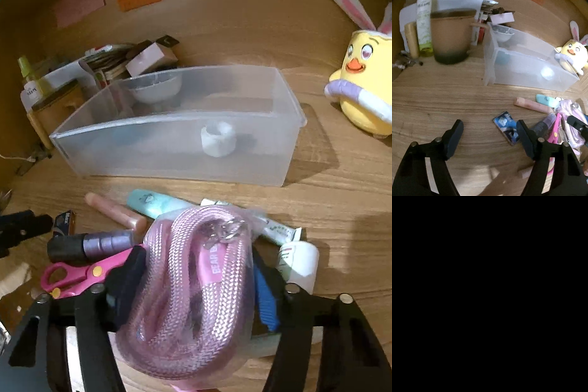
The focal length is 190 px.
Relative to the camera, the bench at 355,197 sits at a depth of 14.9 centimeters.
The depth at the point at 206,327 is 7.7 centimeters.
The depth of the point at 295,116 is 11.8 centimeters.
The z-distance from the camera to the point at 281,82 is 17.7 centimeters.
The bench at 355,197 lies at a distance from the point at 163,263 of about 18.9 centimeters.
